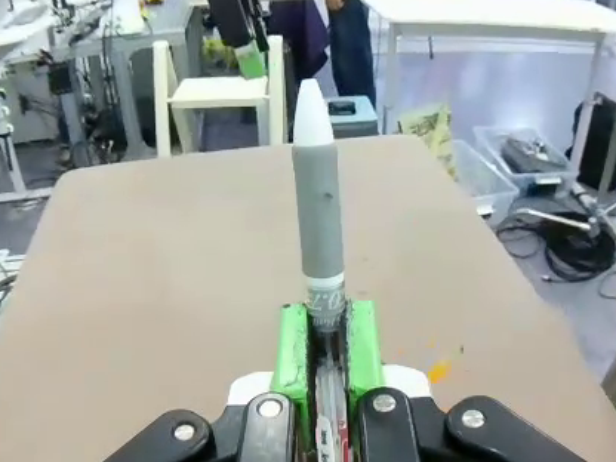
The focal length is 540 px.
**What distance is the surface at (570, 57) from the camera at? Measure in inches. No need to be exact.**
175

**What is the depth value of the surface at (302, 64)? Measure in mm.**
3332

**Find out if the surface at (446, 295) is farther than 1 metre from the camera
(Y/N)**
N

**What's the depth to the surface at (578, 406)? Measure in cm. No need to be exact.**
42

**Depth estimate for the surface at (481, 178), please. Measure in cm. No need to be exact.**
231

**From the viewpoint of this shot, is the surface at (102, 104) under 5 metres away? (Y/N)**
Y

